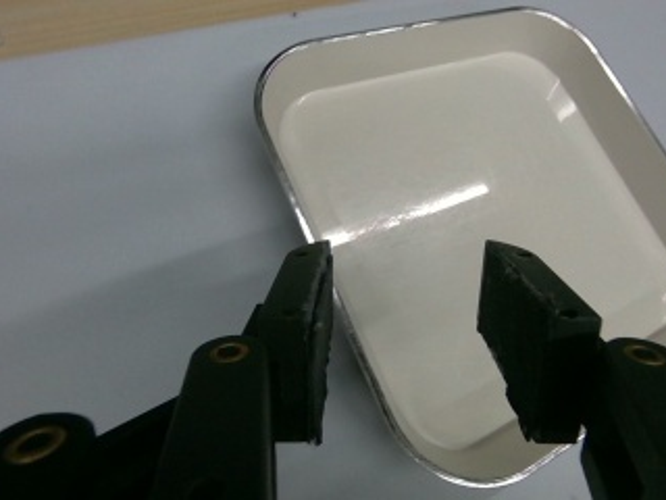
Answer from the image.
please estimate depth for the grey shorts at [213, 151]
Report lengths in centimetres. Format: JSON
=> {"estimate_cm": null}
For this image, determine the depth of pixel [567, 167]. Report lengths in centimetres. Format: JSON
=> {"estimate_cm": 19.1}
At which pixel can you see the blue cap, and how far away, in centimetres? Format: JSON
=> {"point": null, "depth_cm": null}
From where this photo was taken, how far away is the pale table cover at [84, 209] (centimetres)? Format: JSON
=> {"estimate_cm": 14.9}
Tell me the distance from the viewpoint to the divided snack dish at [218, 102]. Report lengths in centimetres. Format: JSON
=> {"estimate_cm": null}
